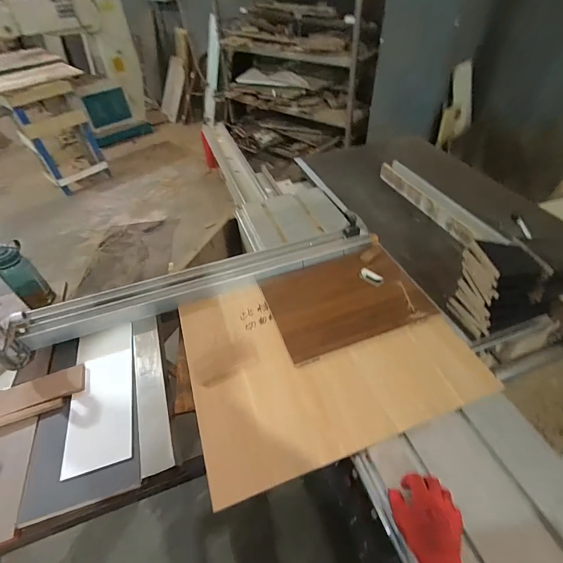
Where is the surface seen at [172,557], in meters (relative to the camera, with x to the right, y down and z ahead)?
(-0.394, 0.993, 1.177)

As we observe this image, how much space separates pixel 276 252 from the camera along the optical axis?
102.9 cm

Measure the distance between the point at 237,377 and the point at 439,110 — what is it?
6.963 ft

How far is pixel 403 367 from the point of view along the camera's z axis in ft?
2.533

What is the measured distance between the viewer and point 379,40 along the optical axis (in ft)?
6.819

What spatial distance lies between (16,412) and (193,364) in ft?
1.411

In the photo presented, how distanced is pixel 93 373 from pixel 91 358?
0.160 ft

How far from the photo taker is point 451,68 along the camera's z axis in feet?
6.379

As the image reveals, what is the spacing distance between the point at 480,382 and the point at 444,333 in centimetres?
14.2

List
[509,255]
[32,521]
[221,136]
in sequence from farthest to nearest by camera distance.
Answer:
[221,136] > [509,255] > [32,521]

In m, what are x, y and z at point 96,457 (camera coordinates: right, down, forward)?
(-0.409, 0.391, 0.724)

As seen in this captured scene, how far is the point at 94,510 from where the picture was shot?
678mm

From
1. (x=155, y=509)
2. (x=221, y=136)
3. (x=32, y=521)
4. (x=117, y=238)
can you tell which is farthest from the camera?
(x=117, y=238)

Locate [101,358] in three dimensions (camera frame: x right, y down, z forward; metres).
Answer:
(-0.486, 0.207, 0.880)

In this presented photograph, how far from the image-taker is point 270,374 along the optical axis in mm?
786

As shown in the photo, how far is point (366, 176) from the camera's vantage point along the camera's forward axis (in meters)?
1.480

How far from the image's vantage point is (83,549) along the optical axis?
1.171 meters

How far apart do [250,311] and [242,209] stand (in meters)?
0.533

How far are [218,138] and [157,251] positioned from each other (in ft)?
2.933

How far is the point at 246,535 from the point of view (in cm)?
119.1

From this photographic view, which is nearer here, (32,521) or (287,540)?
(32,521)

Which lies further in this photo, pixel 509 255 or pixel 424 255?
pixel 424 255

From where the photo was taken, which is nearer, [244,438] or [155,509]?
[244,438]
